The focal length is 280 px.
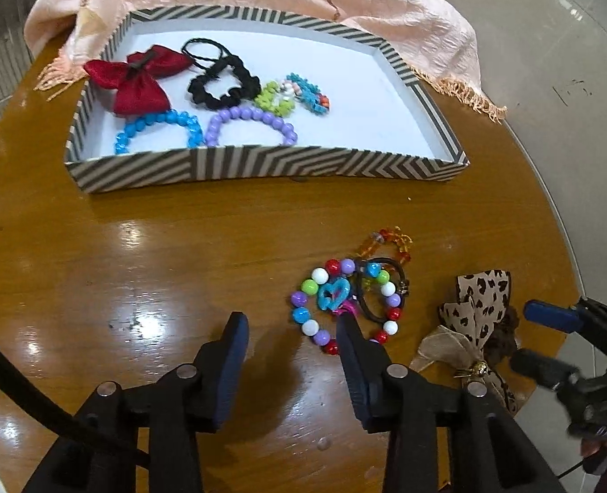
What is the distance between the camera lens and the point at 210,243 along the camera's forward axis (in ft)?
0.515

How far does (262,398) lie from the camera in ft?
0.439

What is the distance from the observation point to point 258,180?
0.184 metres

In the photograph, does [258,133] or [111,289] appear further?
[258,133]

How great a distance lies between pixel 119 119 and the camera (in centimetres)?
16.1

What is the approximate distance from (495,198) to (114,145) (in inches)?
16.24

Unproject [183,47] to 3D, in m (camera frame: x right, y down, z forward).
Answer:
(-0.115, -0.195, 0.197)

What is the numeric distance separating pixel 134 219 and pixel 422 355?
8.47 inches

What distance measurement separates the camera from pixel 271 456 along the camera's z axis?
0.121 meters

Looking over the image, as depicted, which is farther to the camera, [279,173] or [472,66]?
[472,66]

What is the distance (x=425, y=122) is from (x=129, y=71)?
29.7 cm

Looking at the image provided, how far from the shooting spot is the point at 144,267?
5.47 inches

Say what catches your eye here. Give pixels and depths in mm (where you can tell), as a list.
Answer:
- blue bead bracelet [155, 127]
- red bow [137, 77]: 147 mm
- green bead ornament [273, 98]: 213 mm
- striped tray [271, 165]: 168 mm
- black scrunchie [222, 86]: 203 mm
- thin black hair tie [204, 49]

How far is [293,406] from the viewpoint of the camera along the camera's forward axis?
0.450 ft

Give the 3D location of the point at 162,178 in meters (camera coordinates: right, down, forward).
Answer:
(-0.086, -0.042, 0.148)

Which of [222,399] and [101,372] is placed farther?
[101,372]

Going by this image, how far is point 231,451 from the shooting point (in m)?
0.116

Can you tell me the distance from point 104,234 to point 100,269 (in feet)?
0.073
